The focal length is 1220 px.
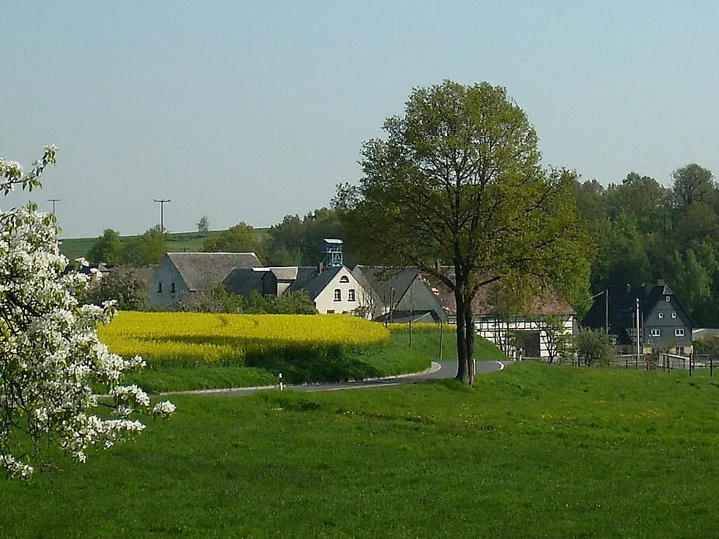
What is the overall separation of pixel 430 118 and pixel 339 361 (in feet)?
40.8

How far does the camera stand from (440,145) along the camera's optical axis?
5591 centimetres

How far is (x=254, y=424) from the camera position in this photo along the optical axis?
37.9m

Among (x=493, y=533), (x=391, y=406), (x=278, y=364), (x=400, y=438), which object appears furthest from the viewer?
(x=278, y=364)

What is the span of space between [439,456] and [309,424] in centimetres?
665

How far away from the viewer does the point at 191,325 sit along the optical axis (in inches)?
2766

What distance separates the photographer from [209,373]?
49.5 metres

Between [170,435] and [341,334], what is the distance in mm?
40238

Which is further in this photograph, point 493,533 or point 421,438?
point 421,438

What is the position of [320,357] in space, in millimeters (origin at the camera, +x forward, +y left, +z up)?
(58712, 1816, -4126)

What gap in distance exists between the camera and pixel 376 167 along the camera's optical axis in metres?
57.3

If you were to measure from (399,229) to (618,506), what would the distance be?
31866 mm

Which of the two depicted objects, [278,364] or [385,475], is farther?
[278,364]

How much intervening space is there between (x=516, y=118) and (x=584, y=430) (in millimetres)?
18308

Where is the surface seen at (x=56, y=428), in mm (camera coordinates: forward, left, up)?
(11891, 2864, -1498)

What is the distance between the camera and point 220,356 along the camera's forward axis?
5380cm

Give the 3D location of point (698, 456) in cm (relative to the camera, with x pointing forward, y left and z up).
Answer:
(3580, -991, -546)

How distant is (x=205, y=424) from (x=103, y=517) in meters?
13.9

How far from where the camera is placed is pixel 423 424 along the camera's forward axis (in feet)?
139

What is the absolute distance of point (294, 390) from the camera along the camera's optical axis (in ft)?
157

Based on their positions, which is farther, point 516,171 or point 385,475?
point 516,171

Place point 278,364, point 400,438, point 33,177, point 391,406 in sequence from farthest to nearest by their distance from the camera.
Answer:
point 278,364 > point 391,406 > point 400,438 > point 33,177

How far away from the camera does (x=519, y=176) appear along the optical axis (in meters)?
56.5
